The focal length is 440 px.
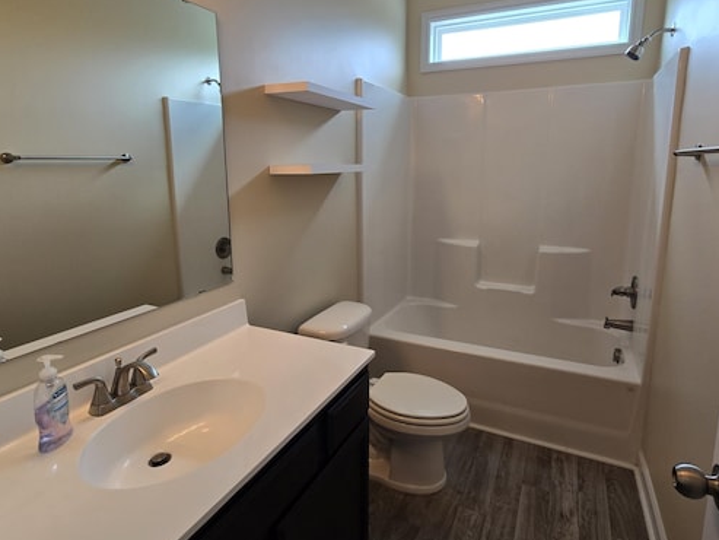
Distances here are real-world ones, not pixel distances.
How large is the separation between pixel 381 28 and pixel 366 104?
2.84 feet

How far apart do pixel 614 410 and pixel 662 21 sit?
210 centimetres

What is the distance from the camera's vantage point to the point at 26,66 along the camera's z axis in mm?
966

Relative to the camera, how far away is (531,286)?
2.94 meters

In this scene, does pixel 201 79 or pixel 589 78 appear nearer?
pixel 201 79

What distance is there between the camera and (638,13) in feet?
7.88

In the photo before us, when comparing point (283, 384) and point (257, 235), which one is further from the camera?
point (257, 235)

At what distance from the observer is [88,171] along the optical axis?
1112 mm

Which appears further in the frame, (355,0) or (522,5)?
(522,5)

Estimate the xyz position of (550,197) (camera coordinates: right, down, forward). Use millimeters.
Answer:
(1233, -469, 2790)

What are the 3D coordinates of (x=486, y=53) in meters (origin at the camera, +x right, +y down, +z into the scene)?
(0.84, -1.43, 2.81)

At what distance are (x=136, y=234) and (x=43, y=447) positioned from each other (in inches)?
22.0

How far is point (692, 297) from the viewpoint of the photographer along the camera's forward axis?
4.68ft

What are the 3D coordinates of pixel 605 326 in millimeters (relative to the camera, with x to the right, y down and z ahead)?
(1351, 304, 2400)

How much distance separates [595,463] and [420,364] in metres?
0.95

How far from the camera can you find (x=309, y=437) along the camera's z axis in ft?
3.73

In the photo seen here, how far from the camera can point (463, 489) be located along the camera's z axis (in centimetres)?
201

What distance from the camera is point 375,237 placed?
2647 millimetres

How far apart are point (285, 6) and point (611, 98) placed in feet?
6.48

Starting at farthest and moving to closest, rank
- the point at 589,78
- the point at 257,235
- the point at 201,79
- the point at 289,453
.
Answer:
1. the point at 589,78
2. the point at 257,235
3. the point at 201,79
4. the point at 289,453

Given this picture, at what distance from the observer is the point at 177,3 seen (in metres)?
1.27

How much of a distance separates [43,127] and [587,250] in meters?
2.78

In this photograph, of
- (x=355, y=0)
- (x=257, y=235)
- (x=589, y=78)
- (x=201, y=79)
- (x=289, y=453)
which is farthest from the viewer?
(x=589, y=78)
